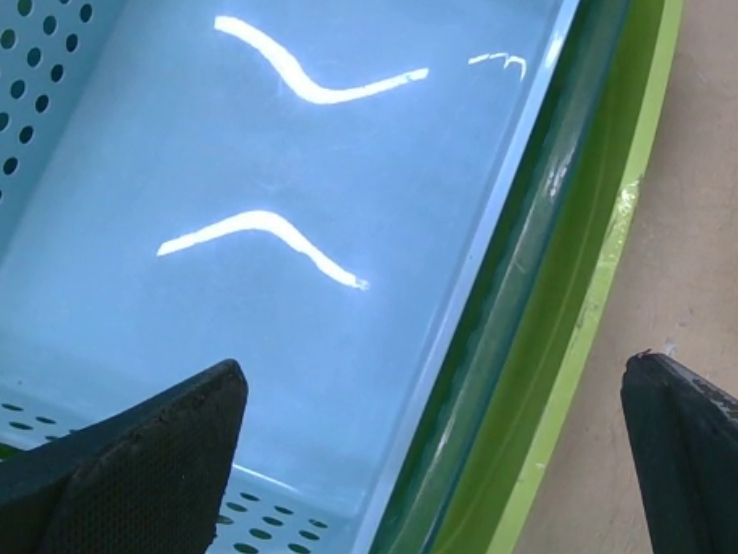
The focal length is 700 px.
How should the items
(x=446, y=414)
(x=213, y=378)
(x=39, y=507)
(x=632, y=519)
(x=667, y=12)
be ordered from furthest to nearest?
(x=632, y=519)
(x=667, y=12)
(x=446, y=414)
(x=213, y=378)
(x=39, y=507)

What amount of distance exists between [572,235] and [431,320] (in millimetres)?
75

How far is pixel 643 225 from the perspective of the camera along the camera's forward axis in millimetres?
337

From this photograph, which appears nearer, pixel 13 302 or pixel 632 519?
pixel 632 519

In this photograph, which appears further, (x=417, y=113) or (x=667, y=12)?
(x=417, y=113)

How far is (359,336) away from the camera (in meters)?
0.313

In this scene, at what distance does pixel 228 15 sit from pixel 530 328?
0.209 metres

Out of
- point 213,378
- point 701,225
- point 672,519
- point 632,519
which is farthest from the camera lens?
point 701,225

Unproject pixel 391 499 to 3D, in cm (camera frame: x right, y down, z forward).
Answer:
(0.8, 7.1, 22.6)

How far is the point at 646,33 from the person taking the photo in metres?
0.281

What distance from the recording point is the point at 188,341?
1.061 ft

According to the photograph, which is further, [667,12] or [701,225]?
[701,225]

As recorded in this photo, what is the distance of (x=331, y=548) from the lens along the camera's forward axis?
257 millimetres

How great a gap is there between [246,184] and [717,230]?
233mm

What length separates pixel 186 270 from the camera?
1.075 ft

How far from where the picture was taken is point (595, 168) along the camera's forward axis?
0.275 m

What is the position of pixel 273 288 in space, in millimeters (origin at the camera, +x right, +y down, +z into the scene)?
(-41, 5, 322)

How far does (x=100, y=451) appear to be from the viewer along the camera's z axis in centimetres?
9.9

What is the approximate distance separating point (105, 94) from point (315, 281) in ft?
0.432

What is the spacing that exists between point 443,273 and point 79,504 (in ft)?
0.762

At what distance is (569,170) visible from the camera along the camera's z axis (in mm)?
246

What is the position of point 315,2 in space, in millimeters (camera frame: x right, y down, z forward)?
(-25, -132, 338)

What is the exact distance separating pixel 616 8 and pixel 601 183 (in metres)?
0.069
